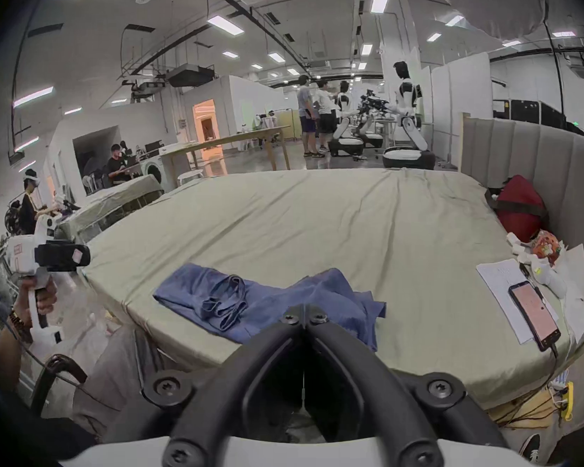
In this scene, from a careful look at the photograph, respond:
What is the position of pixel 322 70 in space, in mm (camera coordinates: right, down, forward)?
(1137, -6704, 6321)

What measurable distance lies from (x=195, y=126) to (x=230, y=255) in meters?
8.51

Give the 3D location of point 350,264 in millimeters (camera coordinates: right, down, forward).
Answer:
(125, 67, 412)

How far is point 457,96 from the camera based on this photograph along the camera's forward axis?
175.6cm

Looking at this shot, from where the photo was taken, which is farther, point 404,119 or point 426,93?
point 426,93

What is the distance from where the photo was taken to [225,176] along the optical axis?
138.6cm

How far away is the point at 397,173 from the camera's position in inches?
37.72

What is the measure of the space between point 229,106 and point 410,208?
7.66m

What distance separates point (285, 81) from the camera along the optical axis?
6.61m

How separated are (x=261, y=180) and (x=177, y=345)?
0.97 meters

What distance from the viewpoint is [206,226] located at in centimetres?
66.2

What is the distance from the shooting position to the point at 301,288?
284 mm

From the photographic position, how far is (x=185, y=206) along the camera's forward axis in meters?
0.92

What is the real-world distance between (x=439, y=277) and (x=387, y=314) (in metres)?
0.15

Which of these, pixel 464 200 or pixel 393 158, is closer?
pixel 464 200

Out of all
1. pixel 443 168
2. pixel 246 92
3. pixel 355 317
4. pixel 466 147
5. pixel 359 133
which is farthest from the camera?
pixel 246 92

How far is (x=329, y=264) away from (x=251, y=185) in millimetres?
763

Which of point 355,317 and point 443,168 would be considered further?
point 443,168

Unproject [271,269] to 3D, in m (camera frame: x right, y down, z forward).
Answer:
(-0.046, 0.080, 0.434)

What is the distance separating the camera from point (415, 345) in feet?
0.75

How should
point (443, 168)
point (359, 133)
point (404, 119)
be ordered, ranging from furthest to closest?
point (359, 133)
point (443, 168)
point (404, 119)

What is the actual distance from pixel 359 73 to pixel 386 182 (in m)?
8.22

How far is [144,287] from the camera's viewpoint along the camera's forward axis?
41.3 cm
